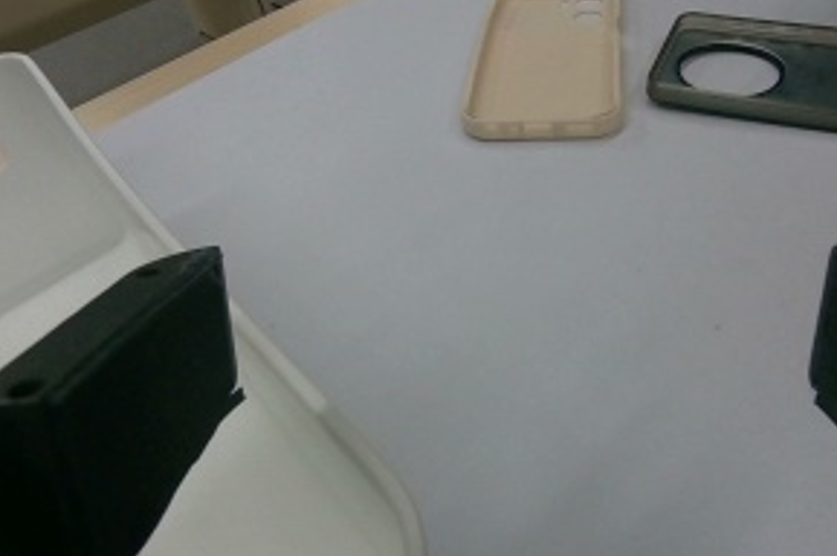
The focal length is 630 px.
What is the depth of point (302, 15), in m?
0.514
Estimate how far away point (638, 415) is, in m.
0.204
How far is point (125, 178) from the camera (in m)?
0.347
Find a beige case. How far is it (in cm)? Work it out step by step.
Pixel: (545, 73)
Opposite edges: (479, 56), (618, 56)
Span in the image = 618 - 479 = 139 px
Actual span: about 8.2 cm
Distance from the camera = focal length * actual span / span in the image = 630 * 8.2 / 139 = 37.2 cm
